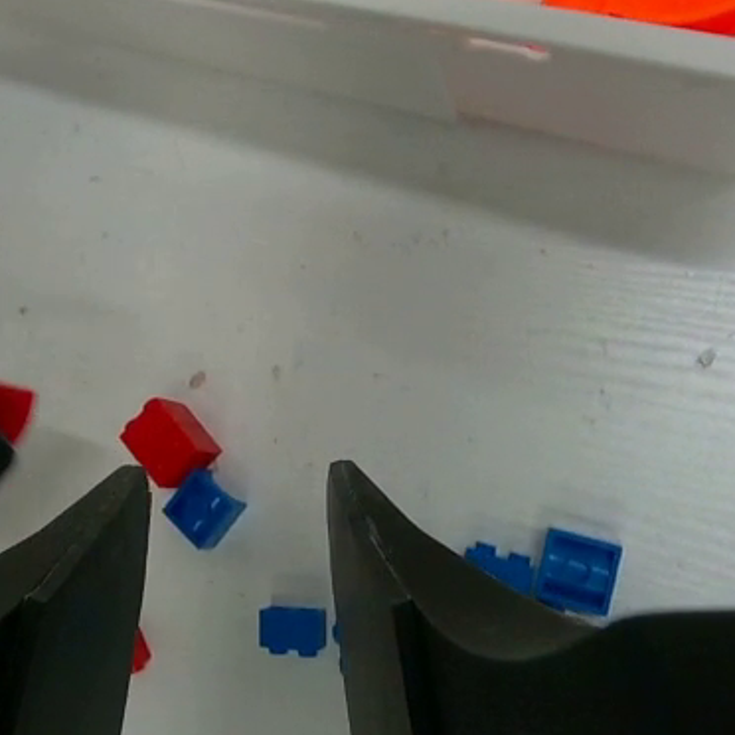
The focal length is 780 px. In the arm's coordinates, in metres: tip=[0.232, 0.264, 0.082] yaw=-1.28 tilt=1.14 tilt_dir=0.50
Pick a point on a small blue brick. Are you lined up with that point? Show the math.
Small blue brick: pixel (202, 510)
Going straight down, the gripper lands at: (342, 499)
Offset right in the image: about -0.037 m
Offset up in the image: about -0.001 m
Image right, in the arm's axes = (cos(yaw), sin(yaw)) = (cos(-1.28), sin(-1.28)) = (0.287, -0.958)
Image up, in the arm's axes = (-sin(yaw), cos(yaw)) = (0.958, 0.287)
Move = offset right * image right + offset up * image up = -0.037 * (0.287, -0.958) + (-0.001) * (0.958, 0.287) = (-0.012, 0.035) m
Target = tip + move = (0.232, 0.264) + (-0.012, 0.035) = (0.220, 0.299) m
Length of the move = sqrt((-0.012)^2 + 0.035^2) = 0.037 m
Lined up (within 0.02 m)? 0.037 >= 0.02, so no
